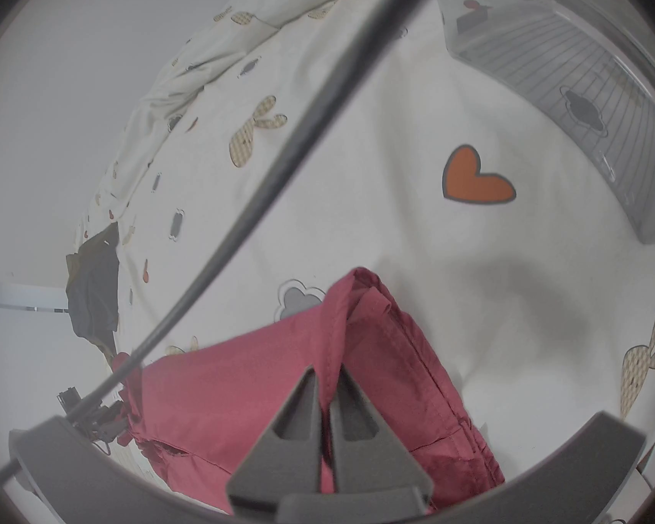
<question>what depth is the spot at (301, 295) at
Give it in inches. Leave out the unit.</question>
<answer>5.2</answer>
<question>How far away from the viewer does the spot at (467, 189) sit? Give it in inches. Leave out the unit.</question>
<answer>3.5</answer>
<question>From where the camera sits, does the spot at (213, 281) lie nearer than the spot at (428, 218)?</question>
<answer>No</answer>
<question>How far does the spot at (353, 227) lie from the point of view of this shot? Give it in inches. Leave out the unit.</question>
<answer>4.7</answer>
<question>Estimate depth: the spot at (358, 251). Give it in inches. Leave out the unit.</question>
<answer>4.5</answer>
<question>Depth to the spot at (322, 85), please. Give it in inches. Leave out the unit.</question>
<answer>5.6</answer>
